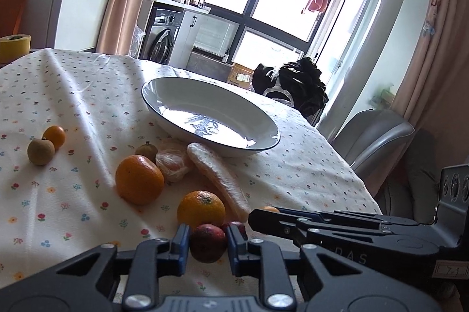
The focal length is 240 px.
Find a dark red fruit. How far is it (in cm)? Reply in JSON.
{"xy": [207, 242], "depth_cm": 12.5}
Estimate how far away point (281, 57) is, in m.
2.592
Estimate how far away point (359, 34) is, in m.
1.205
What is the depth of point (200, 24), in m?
2.439
